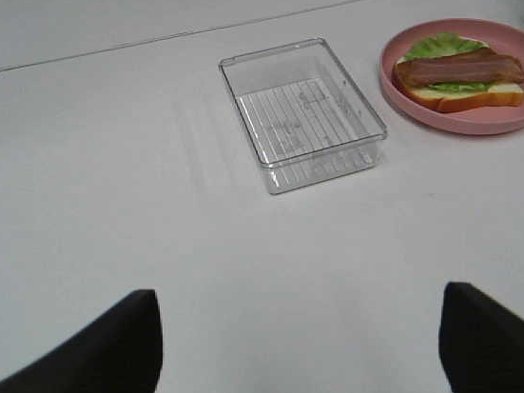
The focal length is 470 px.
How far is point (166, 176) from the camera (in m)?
0.498
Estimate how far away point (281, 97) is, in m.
0.582
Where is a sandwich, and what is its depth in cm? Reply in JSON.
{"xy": [450, 73], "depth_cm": 54.7}
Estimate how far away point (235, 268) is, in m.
0.419
